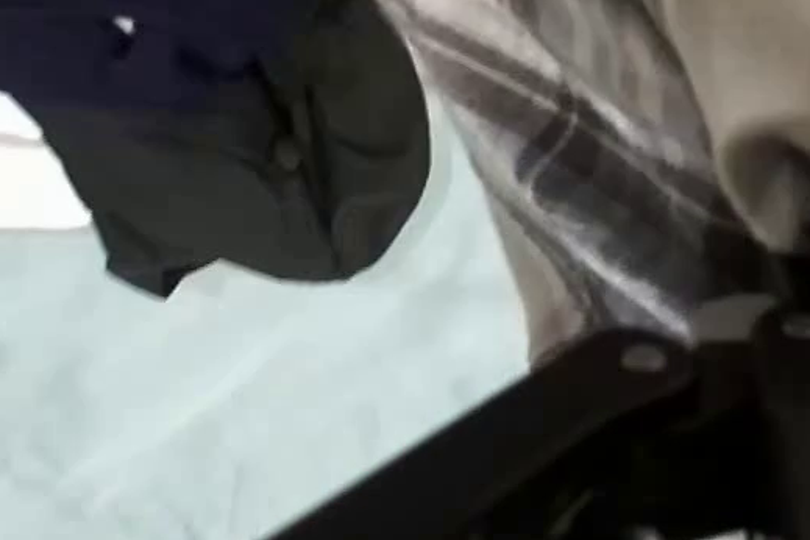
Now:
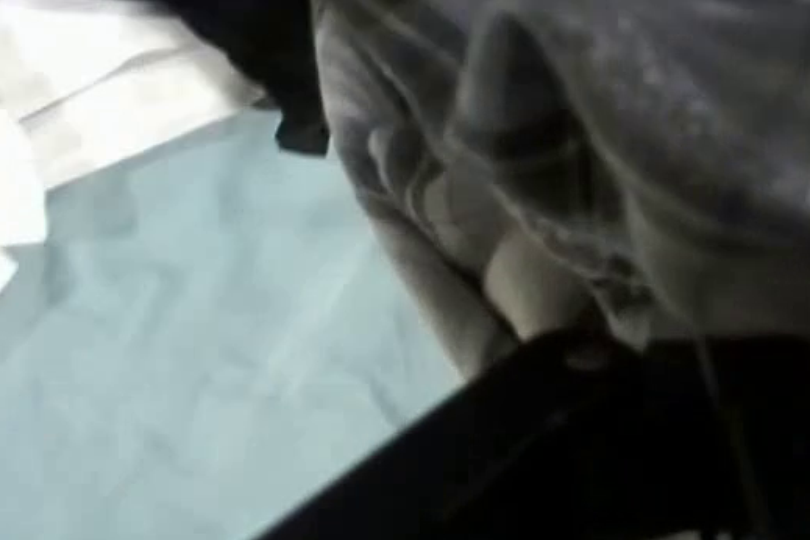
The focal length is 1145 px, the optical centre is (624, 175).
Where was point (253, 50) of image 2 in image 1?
[95, 184]
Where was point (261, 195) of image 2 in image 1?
[110, 307]
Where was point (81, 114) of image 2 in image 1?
out of view
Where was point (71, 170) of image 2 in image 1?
out of view
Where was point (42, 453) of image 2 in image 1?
out of view
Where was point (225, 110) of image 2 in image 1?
[59, 219]
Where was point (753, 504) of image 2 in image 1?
on the gripper
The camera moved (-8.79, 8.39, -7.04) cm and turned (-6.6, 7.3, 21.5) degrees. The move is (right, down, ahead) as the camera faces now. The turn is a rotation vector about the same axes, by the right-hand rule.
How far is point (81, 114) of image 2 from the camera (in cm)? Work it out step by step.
In image 1: out of view, so can't triangulate
Estimated depth ≈ 46.3 cm
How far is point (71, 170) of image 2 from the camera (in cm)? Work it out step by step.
In image 1: out of view, so can't triangulate
Estimated depth ≈ 46.8 cm
